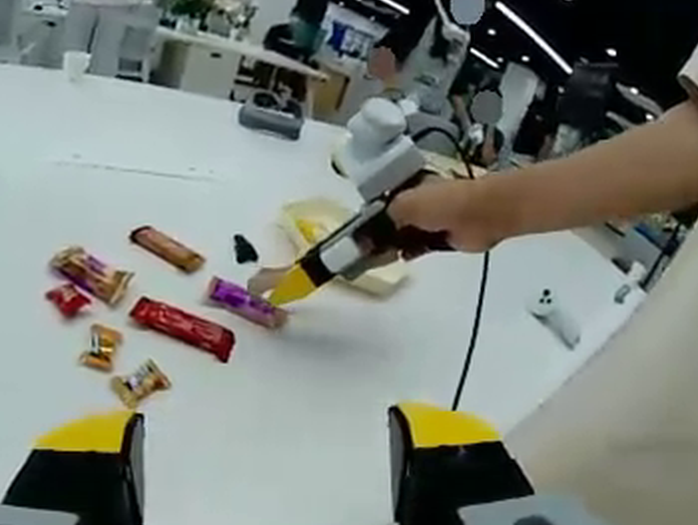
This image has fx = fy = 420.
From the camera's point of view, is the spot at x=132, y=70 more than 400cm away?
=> no
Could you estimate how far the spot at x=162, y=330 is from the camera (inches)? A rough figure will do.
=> 13in
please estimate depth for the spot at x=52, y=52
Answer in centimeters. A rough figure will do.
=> 187cm
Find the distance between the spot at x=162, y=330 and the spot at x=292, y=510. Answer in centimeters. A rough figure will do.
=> 19cm
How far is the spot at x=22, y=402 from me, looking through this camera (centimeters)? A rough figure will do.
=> 22cm
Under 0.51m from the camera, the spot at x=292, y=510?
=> yes
